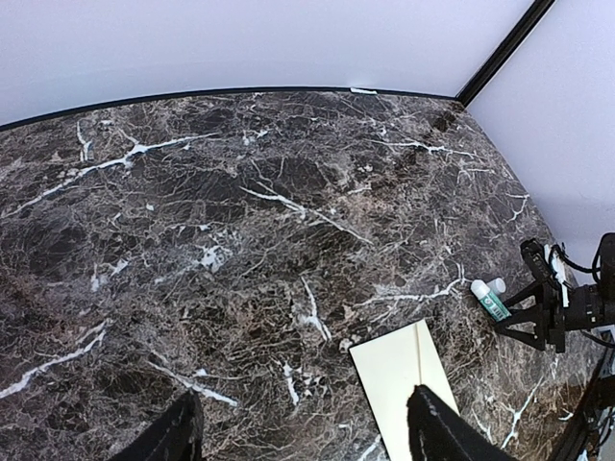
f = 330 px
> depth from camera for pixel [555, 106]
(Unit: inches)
About 22.6 inches.
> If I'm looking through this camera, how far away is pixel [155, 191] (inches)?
The camera is 13.0 inches from pixel [155, 191].
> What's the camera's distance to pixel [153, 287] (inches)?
Roughly 11.1 inches from the viewpoint.
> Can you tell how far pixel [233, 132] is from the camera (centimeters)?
Looks like 41.2 centimeters.
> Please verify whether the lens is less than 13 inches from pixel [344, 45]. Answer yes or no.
no
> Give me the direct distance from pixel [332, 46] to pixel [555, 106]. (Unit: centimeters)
About 55.9 centimeters.
